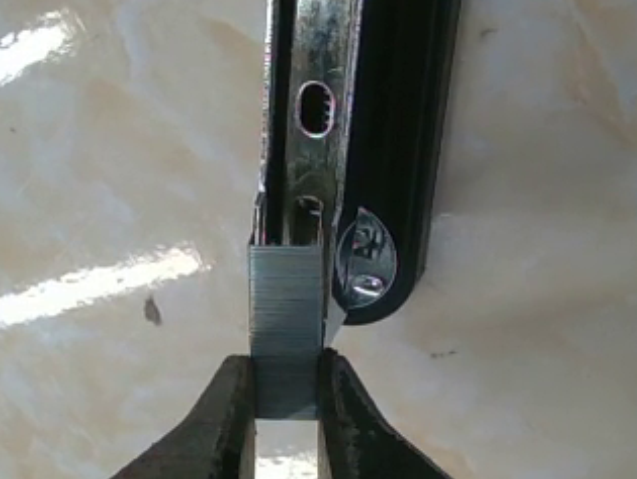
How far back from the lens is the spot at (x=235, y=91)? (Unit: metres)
Roughly 0.170 m
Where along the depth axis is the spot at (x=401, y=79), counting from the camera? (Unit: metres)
Roughly 0.147 m
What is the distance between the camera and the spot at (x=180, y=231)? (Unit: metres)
Roughly 0.194 m
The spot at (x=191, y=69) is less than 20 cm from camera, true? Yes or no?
Yes
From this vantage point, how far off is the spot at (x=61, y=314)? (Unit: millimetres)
Roughly 224 mm
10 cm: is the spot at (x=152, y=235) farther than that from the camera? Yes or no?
Yes
